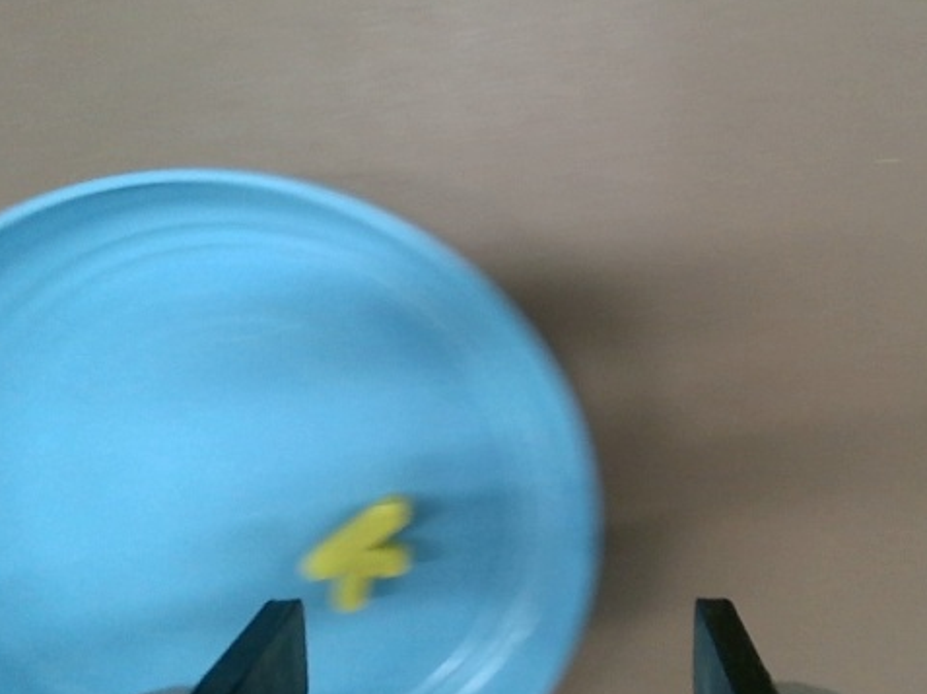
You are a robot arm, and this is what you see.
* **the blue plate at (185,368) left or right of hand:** Left.
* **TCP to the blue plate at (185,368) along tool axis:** 47mm.
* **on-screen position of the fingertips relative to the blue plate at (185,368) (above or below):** Below.
